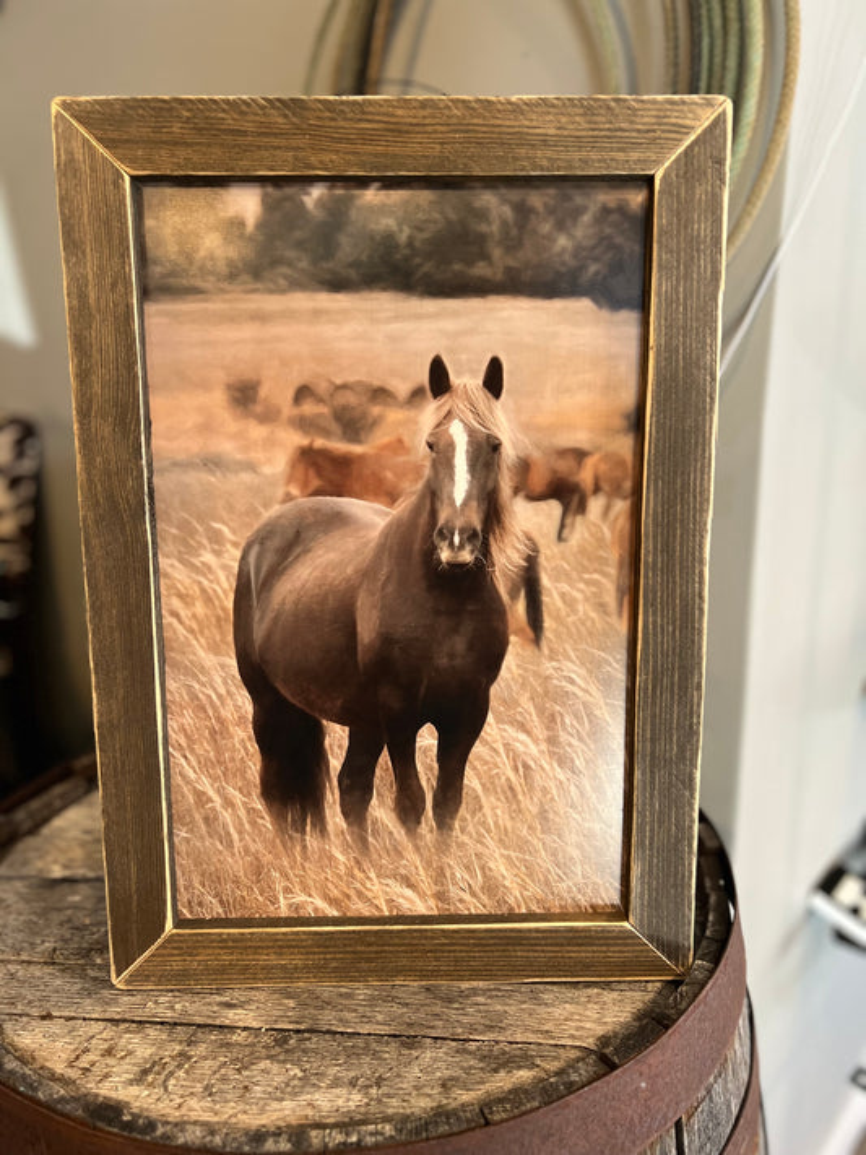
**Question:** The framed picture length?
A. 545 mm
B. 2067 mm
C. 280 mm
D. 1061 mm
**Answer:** A

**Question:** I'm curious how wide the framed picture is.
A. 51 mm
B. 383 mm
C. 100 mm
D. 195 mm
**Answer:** B

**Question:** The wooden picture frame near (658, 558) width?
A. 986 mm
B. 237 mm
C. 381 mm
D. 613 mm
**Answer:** C

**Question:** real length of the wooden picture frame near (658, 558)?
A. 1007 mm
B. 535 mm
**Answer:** B

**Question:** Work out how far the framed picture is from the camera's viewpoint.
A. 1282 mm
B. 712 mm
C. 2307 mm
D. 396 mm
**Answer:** B

